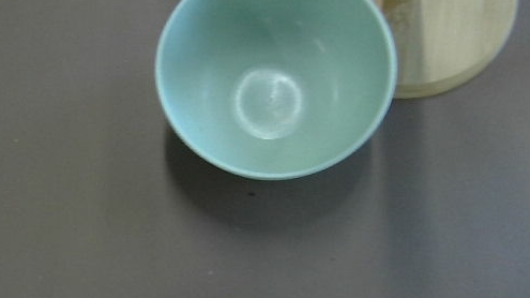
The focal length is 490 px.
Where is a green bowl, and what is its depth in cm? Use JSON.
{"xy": [276, 66], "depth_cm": 32.8}
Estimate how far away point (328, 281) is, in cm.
31.0
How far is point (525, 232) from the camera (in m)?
0.30
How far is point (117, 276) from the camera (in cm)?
32.4
